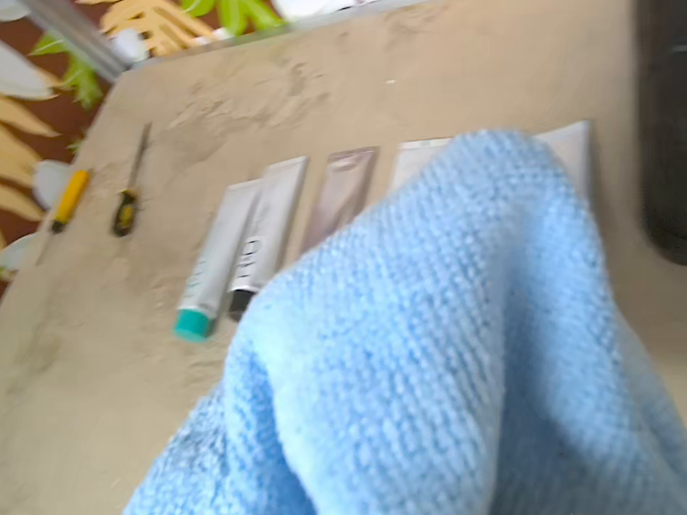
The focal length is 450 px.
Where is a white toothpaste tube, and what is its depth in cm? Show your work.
Location: (205, 289)
Endpoints: (187, 339), (247, 181)
Size in the image = √((247 − 187)² + (339 − 181)²) = 169 px
True size ≈ 16.0 cm
Depth = focal length × true size / size in the image = 450 × 16.0 / 169 = 42.6 cm
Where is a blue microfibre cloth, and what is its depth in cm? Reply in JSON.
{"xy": [439, 419], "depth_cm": 6.3}
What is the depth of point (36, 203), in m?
0.680
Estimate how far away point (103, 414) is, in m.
0.430
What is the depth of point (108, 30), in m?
0.713
